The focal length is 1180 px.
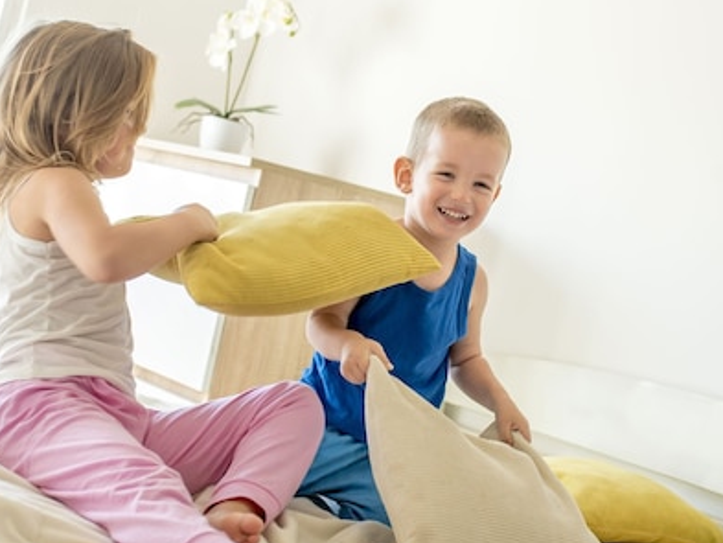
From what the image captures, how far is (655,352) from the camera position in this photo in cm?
235

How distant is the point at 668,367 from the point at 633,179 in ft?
1.32

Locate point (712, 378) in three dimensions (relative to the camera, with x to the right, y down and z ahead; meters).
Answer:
(0.67, 0.20, 2.26)

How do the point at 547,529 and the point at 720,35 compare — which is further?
the point at 720,35

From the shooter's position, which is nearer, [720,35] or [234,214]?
[234,214]

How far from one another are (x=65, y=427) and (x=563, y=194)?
4.96ft

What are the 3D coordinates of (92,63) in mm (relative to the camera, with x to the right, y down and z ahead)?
(-362, -281, 1582)

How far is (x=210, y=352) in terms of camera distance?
262cm

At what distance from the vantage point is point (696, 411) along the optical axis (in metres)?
2.22

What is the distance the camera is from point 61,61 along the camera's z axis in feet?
5.16

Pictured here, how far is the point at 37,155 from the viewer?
1.54m

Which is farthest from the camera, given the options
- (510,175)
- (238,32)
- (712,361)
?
(238,32)

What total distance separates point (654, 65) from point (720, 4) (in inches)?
6.8

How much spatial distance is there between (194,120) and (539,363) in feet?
4.50

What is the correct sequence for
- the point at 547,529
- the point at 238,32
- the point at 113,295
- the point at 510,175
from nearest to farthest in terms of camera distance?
the point at 547,529
the point at 113,295
the point at 510,175
the point at 238,32

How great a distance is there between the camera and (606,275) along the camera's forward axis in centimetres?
246

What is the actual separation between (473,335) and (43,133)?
0.70m

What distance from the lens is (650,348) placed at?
7.72ft

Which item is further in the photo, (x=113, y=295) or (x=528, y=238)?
(x=528, y=238)

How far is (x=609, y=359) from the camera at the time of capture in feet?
7.91

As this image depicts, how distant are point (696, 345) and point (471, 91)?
0.87m

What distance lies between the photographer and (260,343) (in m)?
2.63

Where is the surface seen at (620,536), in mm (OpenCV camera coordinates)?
(407, 416, 1862)
